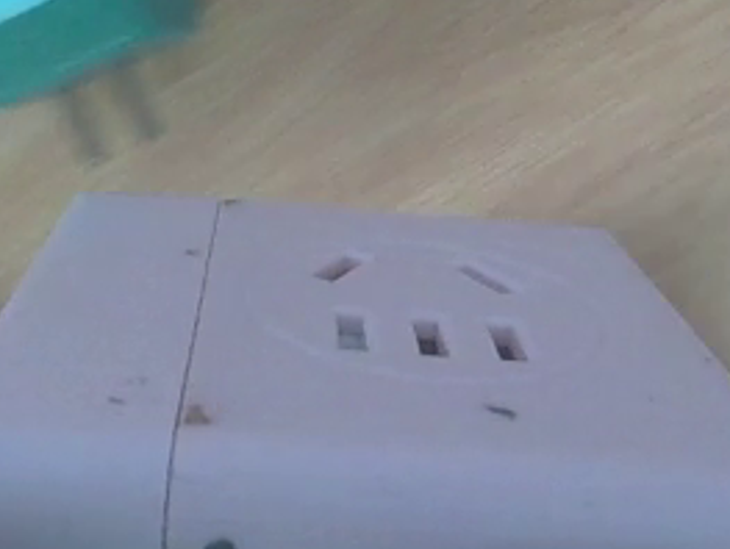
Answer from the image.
Q: How far is the spot at column 112, row 314 away from the spot at column 661, row 386? Report lengths in cm.
A: 4.3
Q: Work out how far the spot at column 312, row 461 is from the camera's viewpoint. Report lengths in cm.
A: 6.9
Q: The spot at column 661, row 386 and the spot at column 698, row 92: which of them is farther from the lens?
A: spot at column 698, row 92
Q: Camera distance of the spot at column 648, row 428? Report lengths in cm.
A: 7.6
